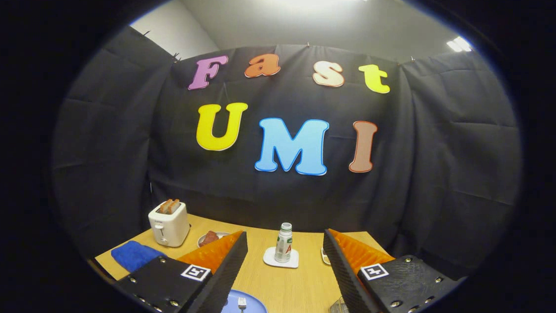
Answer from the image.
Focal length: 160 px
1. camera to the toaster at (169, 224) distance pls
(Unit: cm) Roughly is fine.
Depth: 45cm.
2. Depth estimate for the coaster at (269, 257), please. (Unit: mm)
Depth: 519mm.
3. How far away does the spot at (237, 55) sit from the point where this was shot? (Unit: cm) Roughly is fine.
I'd say 82cm.
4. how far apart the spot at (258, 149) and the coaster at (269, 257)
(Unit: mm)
It's about 564mm.
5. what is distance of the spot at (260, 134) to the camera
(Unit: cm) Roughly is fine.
Around 79cm.
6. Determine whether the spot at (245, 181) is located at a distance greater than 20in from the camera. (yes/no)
Yes
